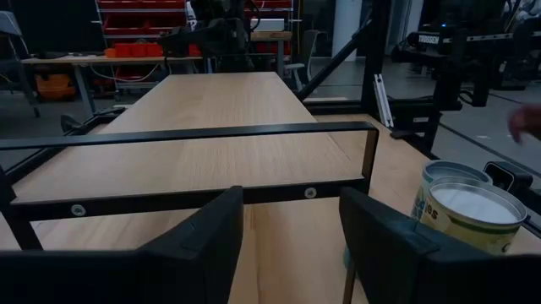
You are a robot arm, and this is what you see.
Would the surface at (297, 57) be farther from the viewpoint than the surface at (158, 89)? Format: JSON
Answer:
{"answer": true}
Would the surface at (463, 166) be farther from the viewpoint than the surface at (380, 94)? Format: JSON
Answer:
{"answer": false}
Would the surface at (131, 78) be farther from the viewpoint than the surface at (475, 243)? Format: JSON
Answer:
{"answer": true}
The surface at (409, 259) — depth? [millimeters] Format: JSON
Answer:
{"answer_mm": 64}
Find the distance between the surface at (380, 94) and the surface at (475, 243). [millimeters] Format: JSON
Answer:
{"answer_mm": 569}
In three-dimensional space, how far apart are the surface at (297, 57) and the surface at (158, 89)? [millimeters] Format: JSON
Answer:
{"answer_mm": 3293}
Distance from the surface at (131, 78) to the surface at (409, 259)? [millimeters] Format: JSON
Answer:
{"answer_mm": 4062}
